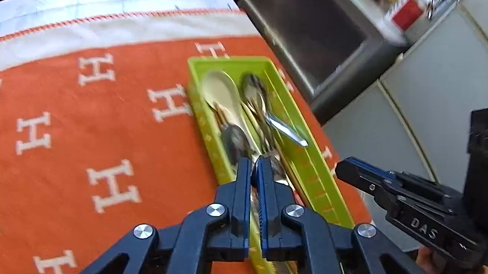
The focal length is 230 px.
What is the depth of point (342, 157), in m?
0.71
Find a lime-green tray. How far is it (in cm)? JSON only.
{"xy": [322, 192], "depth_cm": 25.1}
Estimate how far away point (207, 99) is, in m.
0.28
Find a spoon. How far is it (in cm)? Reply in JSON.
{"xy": [253, 89], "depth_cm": 30.9}
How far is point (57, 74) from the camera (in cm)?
21.1
